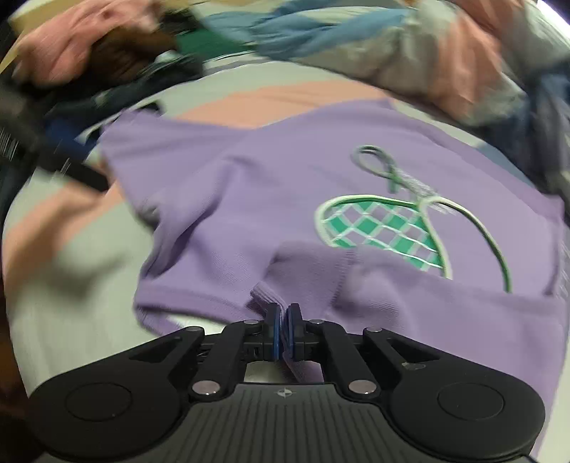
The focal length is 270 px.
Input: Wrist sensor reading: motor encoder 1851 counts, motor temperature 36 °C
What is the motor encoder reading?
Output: The motor encoder reads 1851 counts.
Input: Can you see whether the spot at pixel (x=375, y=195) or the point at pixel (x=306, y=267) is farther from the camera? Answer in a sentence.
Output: Measured from the camera, the farther of the spot at pixel (x=375, y=195) and the point at pixel (x=306, y=267) is the spot at pixel (x=375, y=195).
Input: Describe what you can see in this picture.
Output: A purple garment with a green and white design is spread out on a bed or other soft surface covered in a patterned fabric of pale green, peach and blue. The black jaws of a gripper are in front of it at the bottom of the view. More bunched-up fabric lies in the background, and something dark and blurry is at the left edge.
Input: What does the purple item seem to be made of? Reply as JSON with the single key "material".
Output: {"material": "fabric"}
